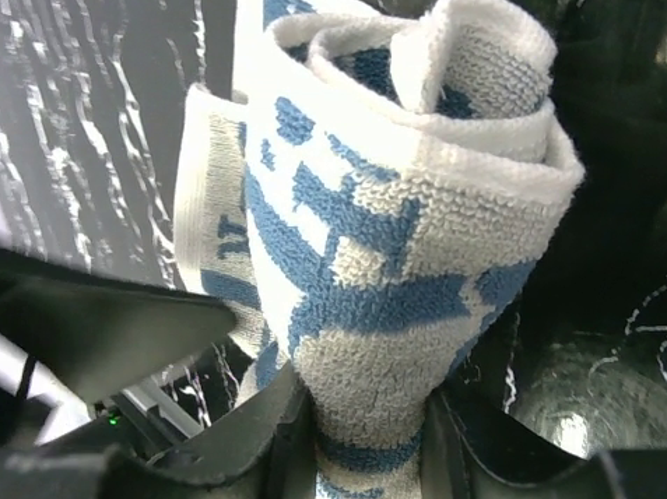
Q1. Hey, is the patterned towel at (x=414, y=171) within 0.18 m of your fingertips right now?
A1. Yes

